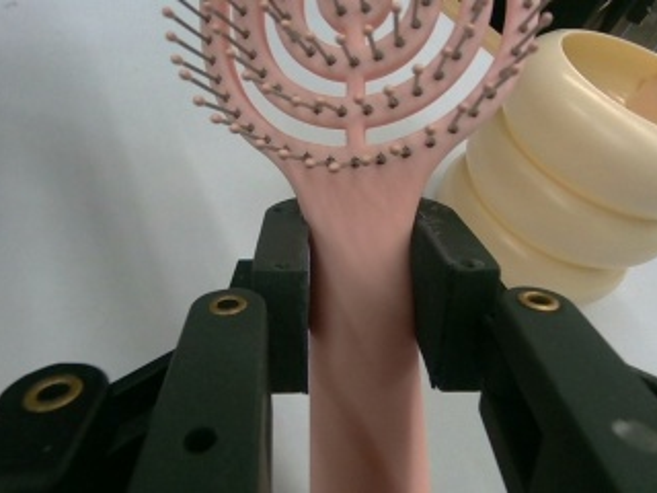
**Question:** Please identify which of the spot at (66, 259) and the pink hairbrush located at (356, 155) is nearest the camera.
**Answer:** The pink hairbrush located at (356, 155)

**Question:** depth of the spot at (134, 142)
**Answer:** 0.223 m

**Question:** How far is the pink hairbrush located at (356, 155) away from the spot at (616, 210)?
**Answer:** 0.133 m

